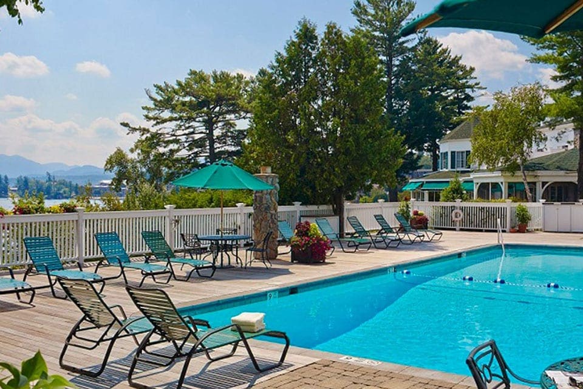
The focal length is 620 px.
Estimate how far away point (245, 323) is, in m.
6.215
